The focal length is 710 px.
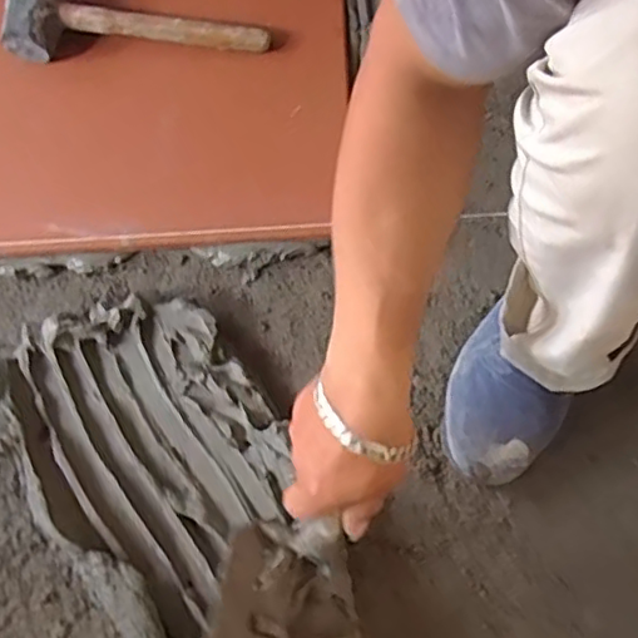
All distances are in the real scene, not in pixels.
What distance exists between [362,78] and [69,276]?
16.35 inches

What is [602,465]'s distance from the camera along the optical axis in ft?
2.036

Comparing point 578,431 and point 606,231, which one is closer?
point 606,231

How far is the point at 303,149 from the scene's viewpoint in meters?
0.745

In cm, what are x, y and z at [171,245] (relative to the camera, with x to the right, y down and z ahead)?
(-14.5, -7.4, 70.5)

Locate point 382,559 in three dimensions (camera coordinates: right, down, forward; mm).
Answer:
(54, 199, 617)

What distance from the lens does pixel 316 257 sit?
69.5cm

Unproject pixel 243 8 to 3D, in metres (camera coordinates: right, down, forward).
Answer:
(-0.085, -0.352, 0.785)

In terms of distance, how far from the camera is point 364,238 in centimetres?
43.3

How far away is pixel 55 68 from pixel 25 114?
0.060 meters

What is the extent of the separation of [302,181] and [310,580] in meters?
0.387

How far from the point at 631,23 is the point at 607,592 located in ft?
1.650

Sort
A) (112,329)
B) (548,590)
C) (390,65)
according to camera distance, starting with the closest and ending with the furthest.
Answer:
1. (390,65)
2. (548,590)
3. (112,329)

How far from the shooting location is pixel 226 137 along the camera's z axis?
2.421ft

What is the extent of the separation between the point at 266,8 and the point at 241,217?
0.251 meters

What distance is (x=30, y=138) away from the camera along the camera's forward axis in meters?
0.755

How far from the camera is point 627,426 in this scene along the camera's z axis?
63.0 centimetres

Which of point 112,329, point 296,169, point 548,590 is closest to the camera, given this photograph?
point 548,590

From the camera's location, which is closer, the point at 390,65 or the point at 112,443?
the point at 390,65

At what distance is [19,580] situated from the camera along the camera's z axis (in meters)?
0.639

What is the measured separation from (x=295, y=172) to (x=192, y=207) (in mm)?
113

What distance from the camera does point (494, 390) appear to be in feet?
2.001
